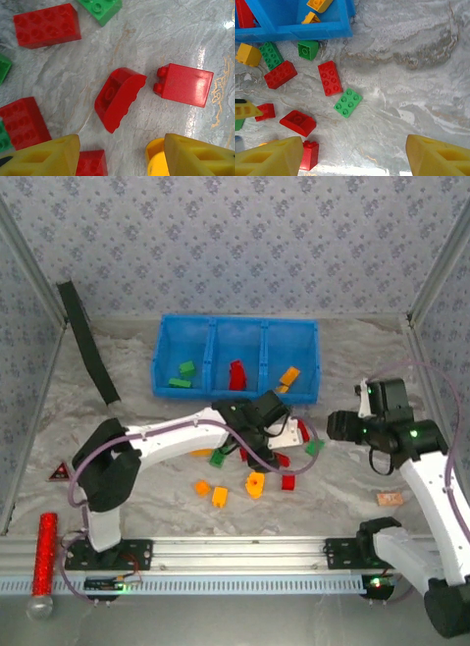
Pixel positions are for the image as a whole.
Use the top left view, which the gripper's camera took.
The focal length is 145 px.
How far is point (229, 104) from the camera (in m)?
0.151
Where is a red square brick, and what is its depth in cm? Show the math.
Location: (185, 84)
Opposite edges: (178, 102), (187, 66)
Span in the image = √((187 - 178)² + (102 - 66)²) = 37 px
Actual span ≈ 3.1 cm
Depth = focal length · actual span / span in the image = 145 · 3.1 / 37 = 12.1 cm
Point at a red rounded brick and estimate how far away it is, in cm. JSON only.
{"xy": [119, 97], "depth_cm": 12.7}
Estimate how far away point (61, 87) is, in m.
0.168
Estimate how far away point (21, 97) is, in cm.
17.3
